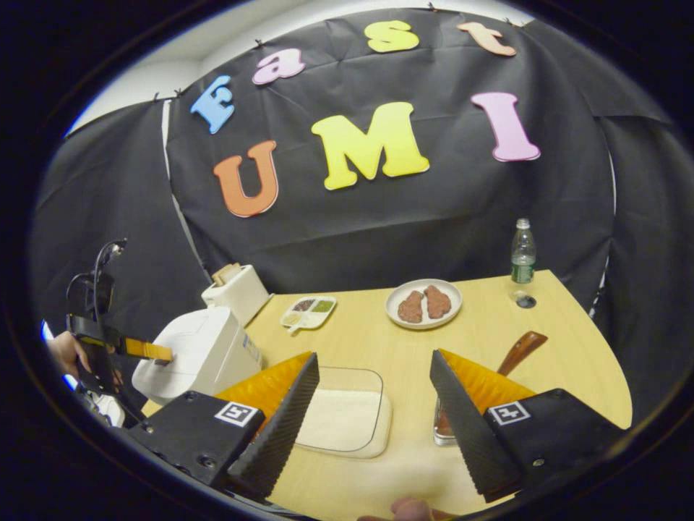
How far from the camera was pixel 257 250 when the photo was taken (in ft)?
2.983

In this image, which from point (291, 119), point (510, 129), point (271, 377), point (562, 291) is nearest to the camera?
point (271, 377)

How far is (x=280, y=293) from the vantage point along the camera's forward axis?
966 millimetres

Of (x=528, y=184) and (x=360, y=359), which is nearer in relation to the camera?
(x=360, y=359)

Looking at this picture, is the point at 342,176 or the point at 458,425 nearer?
the point at 458,425

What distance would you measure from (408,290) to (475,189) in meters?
0.423

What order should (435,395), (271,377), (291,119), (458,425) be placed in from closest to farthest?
(458,425) → (271,377) → (435,395) → (291,119)

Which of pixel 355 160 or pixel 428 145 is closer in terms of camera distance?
pixel 428 145

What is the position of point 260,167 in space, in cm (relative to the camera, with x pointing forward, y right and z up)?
(78.5, -34.1, 40.3)

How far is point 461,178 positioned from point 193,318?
0.873 m

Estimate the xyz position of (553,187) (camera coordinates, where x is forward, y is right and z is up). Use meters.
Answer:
(0.507, 0.683, 0.293)

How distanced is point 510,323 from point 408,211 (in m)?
0.490

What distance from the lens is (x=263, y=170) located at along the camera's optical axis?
788 millimetres

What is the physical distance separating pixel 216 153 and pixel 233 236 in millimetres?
415

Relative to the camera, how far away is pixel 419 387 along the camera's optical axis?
0.343m

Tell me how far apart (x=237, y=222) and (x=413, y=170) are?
2.323 feet

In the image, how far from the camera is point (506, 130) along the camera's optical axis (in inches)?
19.74

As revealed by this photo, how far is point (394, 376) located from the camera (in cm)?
38.7

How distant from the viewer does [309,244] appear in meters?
0.858

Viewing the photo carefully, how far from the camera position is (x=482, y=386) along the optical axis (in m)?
0.083

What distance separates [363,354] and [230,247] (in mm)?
739

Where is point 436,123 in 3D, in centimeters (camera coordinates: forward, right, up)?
(58.7, 27.3, 51.0)

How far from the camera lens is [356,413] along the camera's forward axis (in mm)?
311
